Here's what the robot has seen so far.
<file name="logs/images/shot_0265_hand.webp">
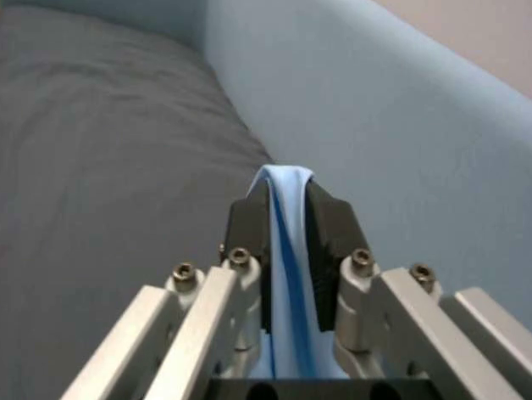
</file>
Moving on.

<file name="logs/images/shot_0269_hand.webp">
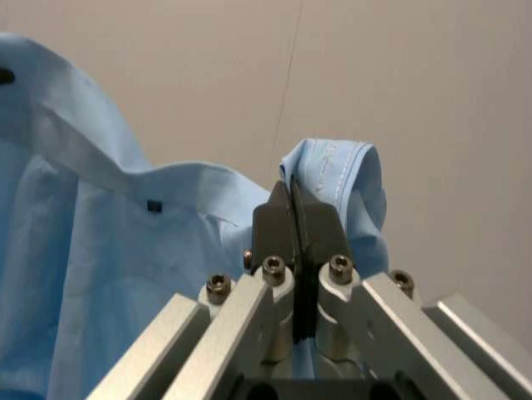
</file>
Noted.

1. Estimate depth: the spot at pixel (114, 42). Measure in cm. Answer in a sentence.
The depth of the spot at pixel (114, 42) is 84.5 centimeters.
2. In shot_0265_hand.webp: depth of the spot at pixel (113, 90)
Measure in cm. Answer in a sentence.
Along the camera's viewing axis, the spot at pixel (113, 90) is 59.4 centimeters out.
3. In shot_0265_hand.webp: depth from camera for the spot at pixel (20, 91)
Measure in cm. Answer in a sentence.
From the lens, the spot at pixel (20, 91) is about 49.3 centimeters away.
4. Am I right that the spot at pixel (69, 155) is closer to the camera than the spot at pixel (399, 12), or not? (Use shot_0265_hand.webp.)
yes
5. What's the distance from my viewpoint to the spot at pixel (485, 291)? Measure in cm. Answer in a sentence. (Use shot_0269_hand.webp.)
The spot at pixel (485, 291) sits 49.6 centimeters from the camera.
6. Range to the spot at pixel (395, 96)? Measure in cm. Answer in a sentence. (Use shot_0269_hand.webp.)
The spot at pixel (395, 96) appears at a camera distance of 54.4 centimeters.
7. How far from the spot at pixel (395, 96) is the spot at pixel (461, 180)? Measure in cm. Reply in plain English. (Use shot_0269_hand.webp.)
Straight-line distance, the spot at pixel (461, 180) to the spot at pixel (395, 96): 16.8 centimeters.
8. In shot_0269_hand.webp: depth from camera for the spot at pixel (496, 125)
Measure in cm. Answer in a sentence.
The z-distance from the camera to the spot at pixel (496, 125) is 48.1 centimeters.
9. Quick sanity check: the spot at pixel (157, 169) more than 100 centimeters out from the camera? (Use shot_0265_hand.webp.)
no
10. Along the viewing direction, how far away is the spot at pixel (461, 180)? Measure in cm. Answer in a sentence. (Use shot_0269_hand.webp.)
In camera coordinates, the spot at pixel (461, 180) has a depth of 50.5 centimeters.
